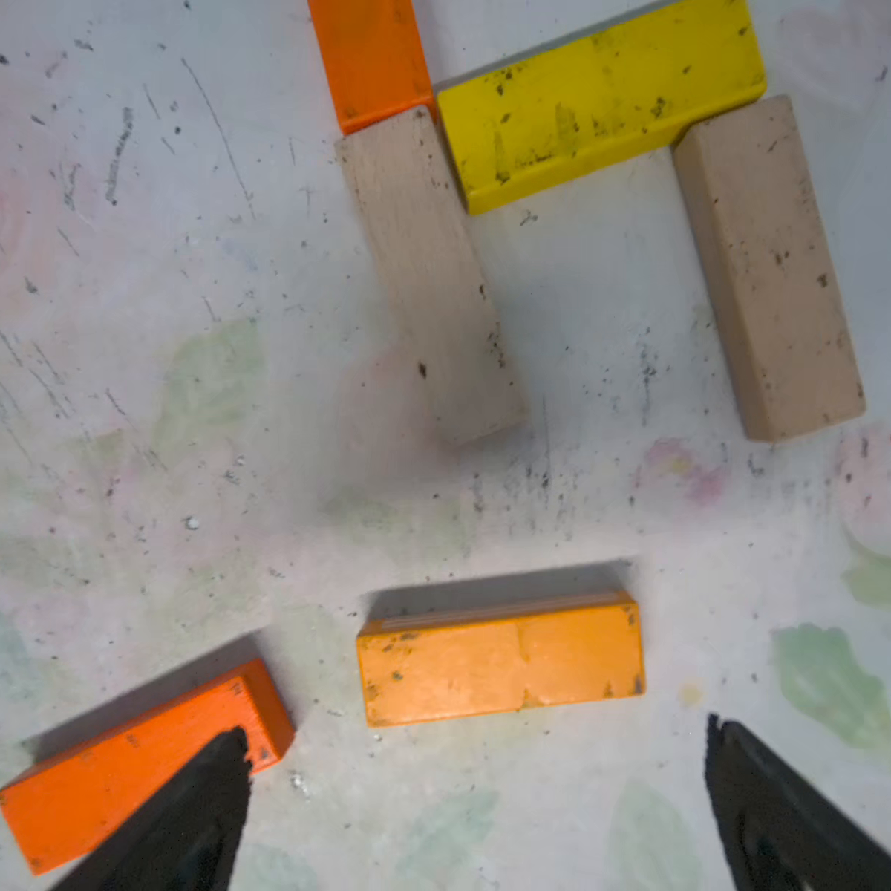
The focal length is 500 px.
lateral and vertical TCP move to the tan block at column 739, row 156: 8 cm right; 10 cm up
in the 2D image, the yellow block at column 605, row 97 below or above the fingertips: above
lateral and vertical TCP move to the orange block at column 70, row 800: 13 cm left; 7 cm down
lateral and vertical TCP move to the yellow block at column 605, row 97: 4 cm right; 11 cm up
